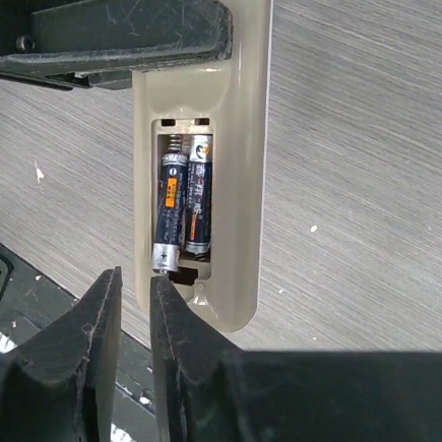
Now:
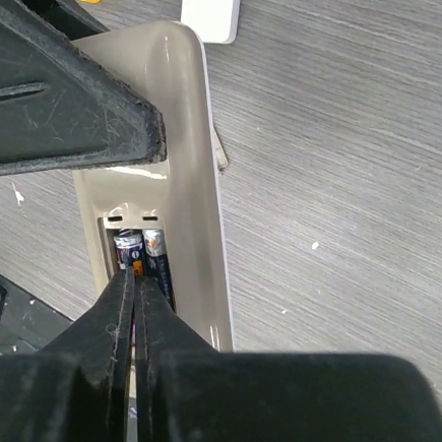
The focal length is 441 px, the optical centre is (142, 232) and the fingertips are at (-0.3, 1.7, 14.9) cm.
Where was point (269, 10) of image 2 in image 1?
[288, 18]
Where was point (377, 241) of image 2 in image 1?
[369, 226]
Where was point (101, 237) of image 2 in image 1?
[151, 142]
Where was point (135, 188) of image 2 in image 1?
[193, 91]
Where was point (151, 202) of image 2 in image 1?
[206, 106]
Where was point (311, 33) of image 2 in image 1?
[323, 39]
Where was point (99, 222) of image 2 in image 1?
[152, 125]
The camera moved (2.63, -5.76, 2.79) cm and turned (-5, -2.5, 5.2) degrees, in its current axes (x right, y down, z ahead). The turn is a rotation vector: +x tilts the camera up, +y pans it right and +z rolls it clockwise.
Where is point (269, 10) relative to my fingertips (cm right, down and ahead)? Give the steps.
Same point in image 1: (288, 18)
Lens distortion: small
With the camera's turn undone = (288, 18) rotated by (5, 2.5, -5.2) degrees = (294, -50)
Parallax in y = -50 - 10 = -60 px
Pixels from centre = -50 - 232 = -282 px
Depth = (focal length * move down - pixels from centre * move ahead) / parallax = (441 * (-5.76) - (-282) * 2.79) / (-60) = (-2540.16 - (-786.78)) / (-60) = -1753.38 / (-60) = 29.2 cm
Right of the camera = (x - centre x) * depth / focal length = (269 - 142) * 29.2 / 441 = 8.4 cm
Down from the camera = (y - centre y) * depth / focal length = (10 - 232) * 29.2 / 441 = -14.7 cm
Offset = (right, down, depth) - fingertips = (8.4, -14.7, 29.2) - (-0.3, 1.7, 14.9) = (8.7, -16.4, 14.3) cm
Would the fingertips close on that exact spot? no
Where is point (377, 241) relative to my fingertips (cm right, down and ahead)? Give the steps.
Same point in image 1: (369, 226)
Lens distortion: small
With the camera's turn undone = (369, 226) rotated by (5, 2.5, -5.2) degrees = (392, 165)
Parallax in y = 165 - 241 = -76 px
Pixels from centre = 165 - 232 = -67 px
Depth = (focal length * move down - pixels from centre * move ahead) / parallax = (441 * (-5.76) - (-67) * 2.79) / (-76) = (-2540.16 - (-186.93)) / (-76) = -2353.23 / (-76) = 31.0 cm
Right of the camera = (x - centre x) * depth / focal length = (377 - 142) * 31.0 / 441 = 16.5 cm
Down from the camera = (y - centre y) * depth / focal length = (241 - 232) * 31.0 / 441 = 0.6 cm
Offset = (right, down, depth) - fingertips = (16.5, 0.6, 31.0) - (-0.3, 1.7, 14.9) = (16.8, -1.1, 16.1) cm
Would the fingertips close on that exact spot? no
